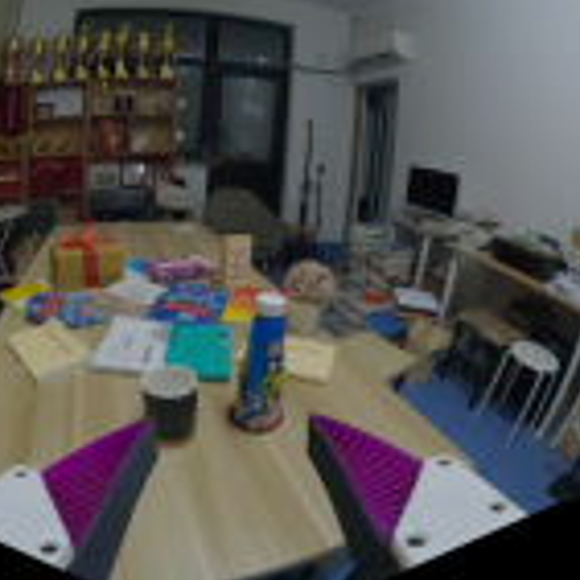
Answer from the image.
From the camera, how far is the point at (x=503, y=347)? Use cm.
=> about 167.7cm
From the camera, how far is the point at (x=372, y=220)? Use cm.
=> about 403.3cm
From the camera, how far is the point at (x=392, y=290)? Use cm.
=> about 253.7cm
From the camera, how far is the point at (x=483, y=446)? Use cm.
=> about 152.1cm
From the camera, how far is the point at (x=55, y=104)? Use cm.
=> about 242.2cm
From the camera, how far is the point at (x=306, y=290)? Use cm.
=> about 81.3cm
